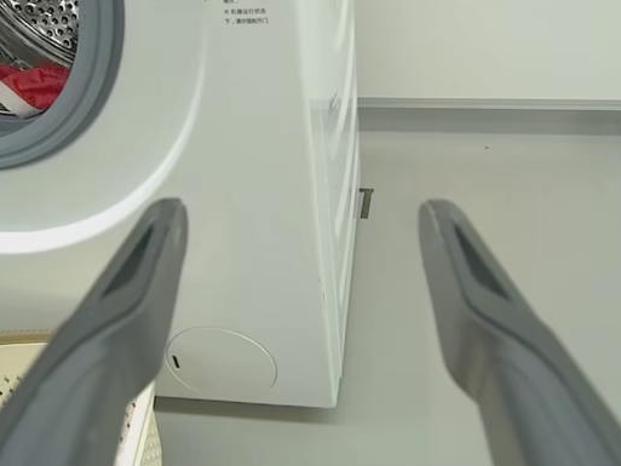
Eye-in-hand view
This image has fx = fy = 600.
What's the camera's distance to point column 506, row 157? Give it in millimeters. 1029 mm
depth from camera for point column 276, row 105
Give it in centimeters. 40.5 cm
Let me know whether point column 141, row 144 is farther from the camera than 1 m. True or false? False
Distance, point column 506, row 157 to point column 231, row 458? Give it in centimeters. 69.0 cm
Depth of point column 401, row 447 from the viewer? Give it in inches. 23.7 in
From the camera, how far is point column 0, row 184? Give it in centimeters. 49.3 cm
